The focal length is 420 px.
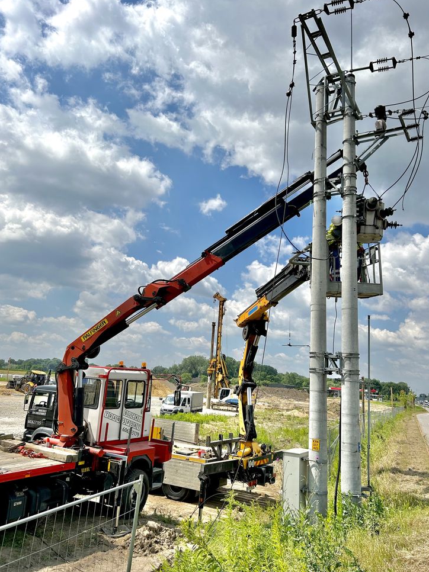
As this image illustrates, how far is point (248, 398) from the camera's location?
1155 cm

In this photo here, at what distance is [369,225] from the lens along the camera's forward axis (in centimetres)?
893

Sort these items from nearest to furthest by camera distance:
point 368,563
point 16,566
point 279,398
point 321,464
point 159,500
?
point 368,563
point 16,566
point 321,464
point 159,500
point 279,398

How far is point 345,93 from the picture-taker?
8930 millimetres

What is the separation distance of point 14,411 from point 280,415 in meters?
21.3

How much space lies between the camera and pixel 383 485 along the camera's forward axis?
9.46 metres

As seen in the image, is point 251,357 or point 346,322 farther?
point 251,357

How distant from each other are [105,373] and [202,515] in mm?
3910

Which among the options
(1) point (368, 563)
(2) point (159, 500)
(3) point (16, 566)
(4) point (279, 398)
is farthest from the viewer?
(4) point (279, 398)

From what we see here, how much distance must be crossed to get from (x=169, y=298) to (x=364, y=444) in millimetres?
9933

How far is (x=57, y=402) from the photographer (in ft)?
30.6

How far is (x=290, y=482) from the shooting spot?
7.61 meters

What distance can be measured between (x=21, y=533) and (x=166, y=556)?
265cm

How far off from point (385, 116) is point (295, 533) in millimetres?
8147

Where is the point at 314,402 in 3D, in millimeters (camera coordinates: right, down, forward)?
(1867, 2177, 7925)

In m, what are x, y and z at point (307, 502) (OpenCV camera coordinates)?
(1.62, 3.75, 7.35)

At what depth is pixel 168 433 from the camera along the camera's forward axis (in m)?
13.4

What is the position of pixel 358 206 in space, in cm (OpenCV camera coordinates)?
(308, -171, 905)

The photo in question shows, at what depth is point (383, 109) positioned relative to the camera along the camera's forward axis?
905cm

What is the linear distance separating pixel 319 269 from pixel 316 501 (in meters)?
4.18

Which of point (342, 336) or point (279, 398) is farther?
point (279, 398)

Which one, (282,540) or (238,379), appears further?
(238,379)

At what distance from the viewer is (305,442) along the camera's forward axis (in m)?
17.2
